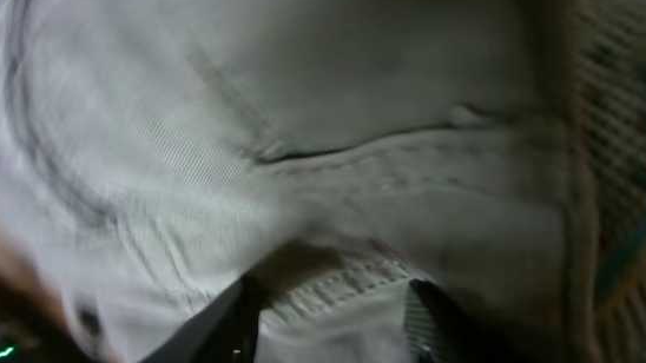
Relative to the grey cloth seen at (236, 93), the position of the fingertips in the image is lower.
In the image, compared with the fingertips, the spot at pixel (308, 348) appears lower.
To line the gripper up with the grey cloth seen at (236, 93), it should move 29 mm to the left and 41 mm up.
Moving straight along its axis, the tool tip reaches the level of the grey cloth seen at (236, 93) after 41 mm.
